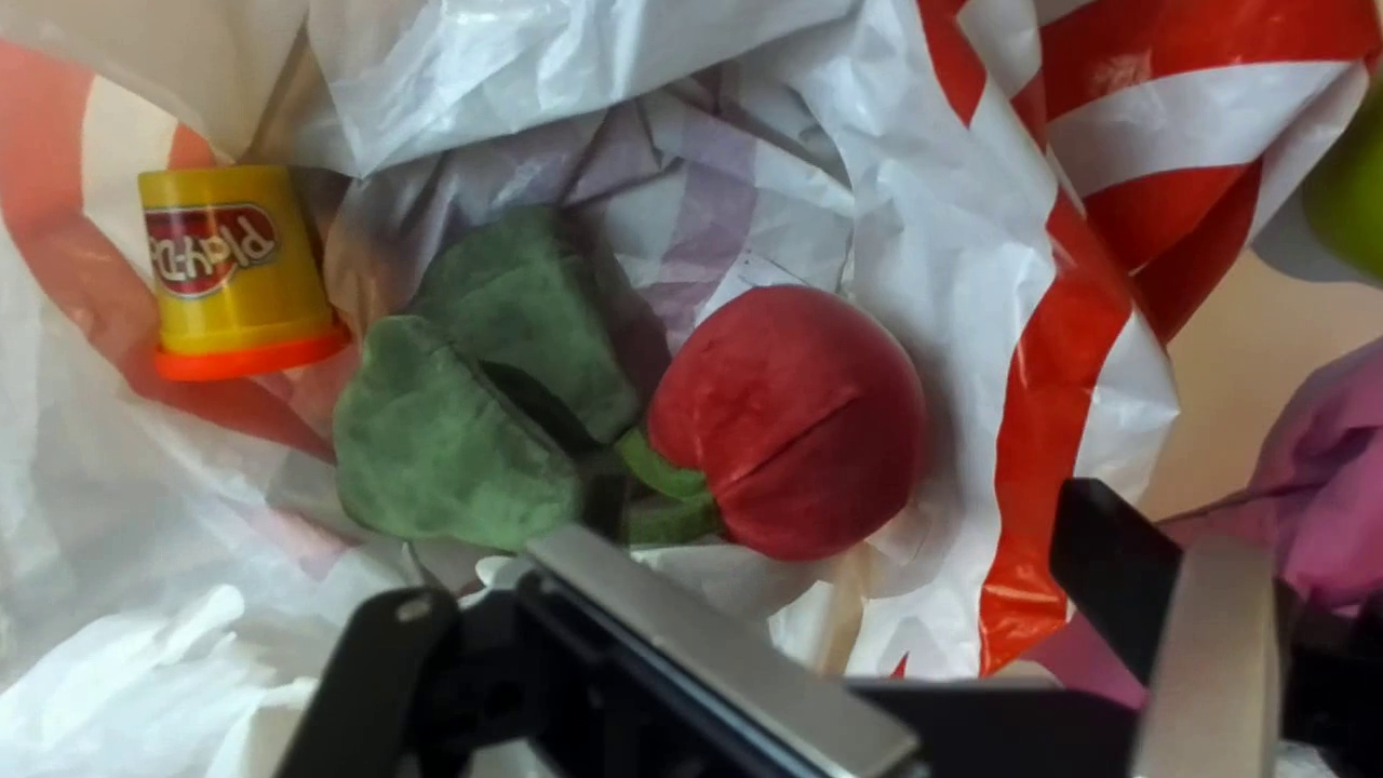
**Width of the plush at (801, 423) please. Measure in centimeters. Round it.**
Looks like 7 centimeters.

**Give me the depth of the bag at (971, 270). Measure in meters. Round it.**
Roughly 0.21 meters.

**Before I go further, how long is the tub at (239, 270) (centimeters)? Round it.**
Roughly 6 centimeters at its longest.

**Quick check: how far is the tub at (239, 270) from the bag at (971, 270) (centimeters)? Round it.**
They're about 20 centimeters apart.

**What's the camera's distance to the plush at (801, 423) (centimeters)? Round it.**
Looks like 21 centimeters.

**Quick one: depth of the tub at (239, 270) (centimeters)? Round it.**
I'd estimate 22 centimeters.

